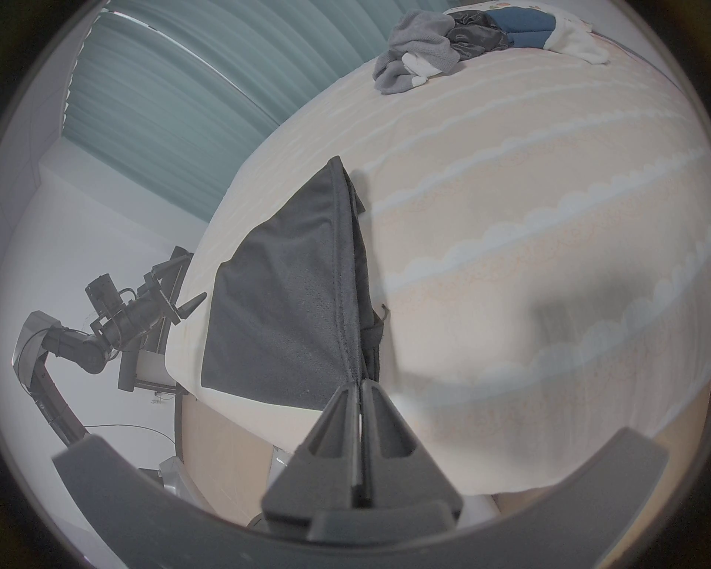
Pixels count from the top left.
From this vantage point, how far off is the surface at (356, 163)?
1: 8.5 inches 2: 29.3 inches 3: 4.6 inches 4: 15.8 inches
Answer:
1
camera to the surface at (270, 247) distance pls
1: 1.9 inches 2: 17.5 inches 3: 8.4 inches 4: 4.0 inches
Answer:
3
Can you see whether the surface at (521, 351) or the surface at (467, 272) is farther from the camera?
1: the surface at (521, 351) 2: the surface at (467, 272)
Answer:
2
